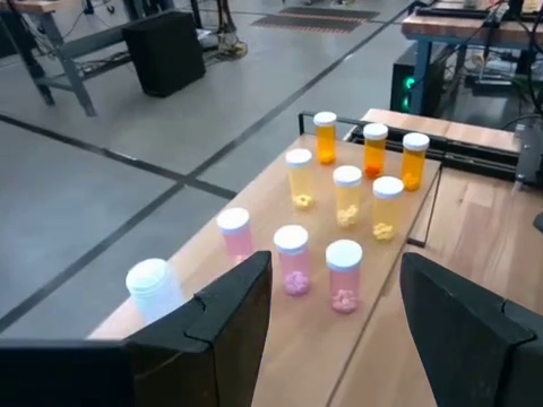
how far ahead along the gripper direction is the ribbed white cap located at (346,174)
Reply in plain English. 24.2 cm more.
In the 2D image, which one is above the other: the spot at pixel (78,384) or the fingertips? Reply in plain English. The fingertips appear above the spot at pixel (78,384) in the 2D image.
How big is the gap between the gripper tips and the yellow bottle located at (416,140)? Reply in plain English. It's 30.6 cm.
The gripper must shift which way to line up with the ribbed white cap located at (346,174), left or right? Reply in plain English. That's right.
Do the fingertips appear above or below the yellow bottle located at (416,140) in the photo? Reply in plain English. In the photo, the fingertips are below the yellow bottle located at (416,140).
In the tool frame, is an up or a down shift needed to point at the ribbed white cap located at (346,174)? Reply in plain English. Move the gripper down.
